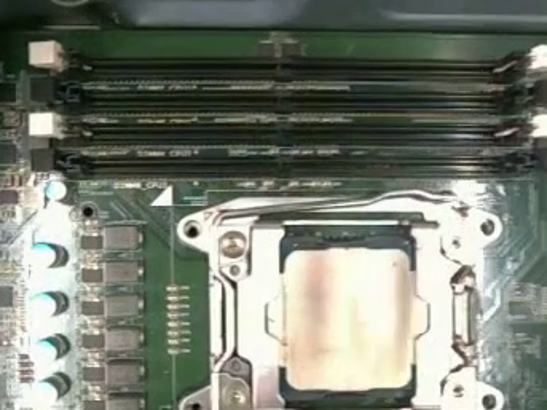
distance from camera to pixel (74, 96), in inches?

7 inches.

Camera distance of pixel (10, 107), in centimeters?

20 centimeters.

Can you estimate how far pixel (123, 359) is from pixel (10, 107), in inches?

3 inches.

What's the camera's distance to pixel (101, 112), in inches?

8 inches.

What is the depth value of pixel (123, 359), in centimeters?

19 centimeters.

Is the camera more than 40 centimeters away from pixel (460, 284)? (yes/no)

No.

